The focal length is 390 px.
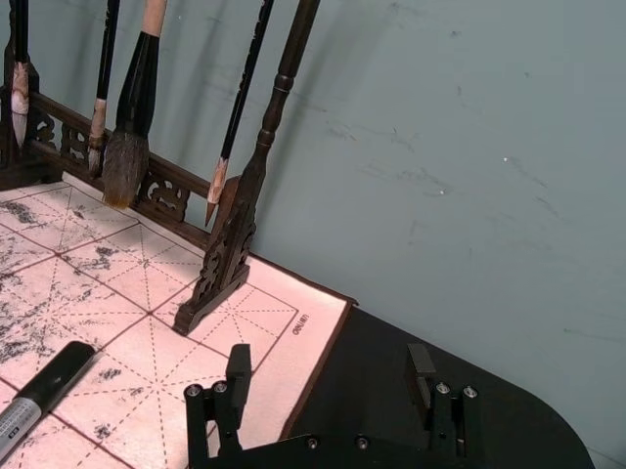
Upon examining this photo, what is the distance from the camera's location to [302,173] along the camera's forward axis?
0.409m

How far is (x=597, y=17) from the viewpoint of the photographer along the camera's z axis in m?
0.300

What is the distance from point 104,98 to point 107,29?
5.2 centimetres

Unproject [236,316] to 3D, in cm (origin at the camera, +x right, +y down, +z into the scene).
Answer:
(-6.7, 7.4, 34.9)

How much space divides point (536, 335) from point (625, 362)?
0.083 m

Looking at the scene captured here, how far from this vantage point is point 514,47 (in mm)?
321

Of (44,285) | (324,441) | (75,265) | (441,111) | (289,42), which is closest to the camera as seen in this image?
(324,441)

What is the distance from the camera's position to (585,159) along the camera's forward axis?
0.333 m

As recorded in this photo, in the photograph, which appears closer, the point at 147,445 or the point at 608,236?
the point at 147,445

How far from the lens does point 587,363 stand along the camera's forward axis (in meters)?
0.390

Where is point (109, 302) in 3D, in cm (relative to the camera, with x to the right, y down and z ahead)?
(-16.3, 5.5, 30.9)

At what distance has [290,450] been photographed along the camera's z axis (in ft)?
0.339

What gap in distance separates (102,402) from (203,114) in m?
0.298

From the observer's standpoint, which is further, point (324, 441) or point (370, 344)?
point (370, 344)

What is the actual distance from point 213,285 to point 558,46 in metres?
0.346

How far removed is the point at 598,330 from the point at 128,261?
1.511 ft

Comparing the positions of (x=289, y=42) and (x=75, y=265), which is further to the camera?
(x=75, y=265)

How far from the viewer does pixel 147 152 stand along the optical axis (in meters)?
0.313

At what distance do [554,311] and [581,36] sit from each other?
24.9 cm

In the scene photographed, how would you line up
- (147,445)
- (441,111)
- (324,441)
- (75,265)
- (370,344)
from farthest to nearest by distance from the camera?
(370,344)
(441,111)
(75,265)
(147,445)
(324,441)

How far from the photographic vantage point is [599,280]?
36.2 centimetres

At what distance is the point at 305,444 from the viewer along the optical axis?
0.105 m

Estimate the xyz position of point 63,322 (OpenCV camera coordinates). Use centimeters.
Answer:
(-18.1, 6.5, 27.9)
